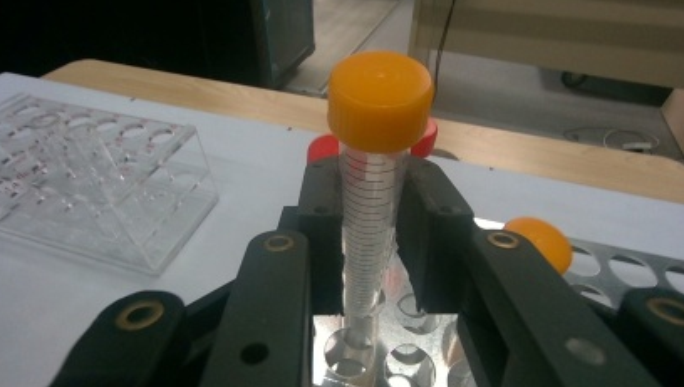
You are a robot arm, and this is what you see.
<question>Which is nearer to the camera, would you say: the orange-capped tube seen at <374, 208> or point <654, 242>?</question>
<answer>the orange-capped tube seen at <374, 208></answer>
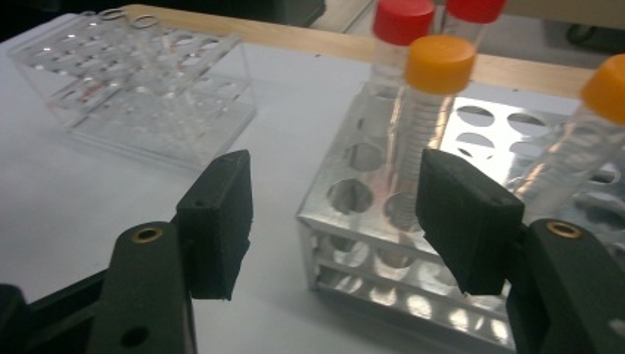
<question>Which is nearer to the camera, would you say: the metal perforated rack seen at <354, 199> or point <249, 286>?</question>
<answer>the metal perforated rack seen at <354, 199></answer>
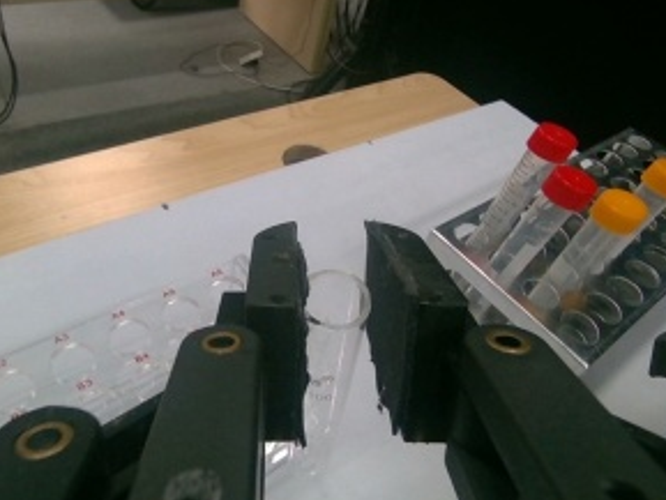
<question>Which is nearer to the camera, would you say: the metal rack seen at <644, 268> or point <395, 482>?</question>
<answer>point <395, 482></answer>
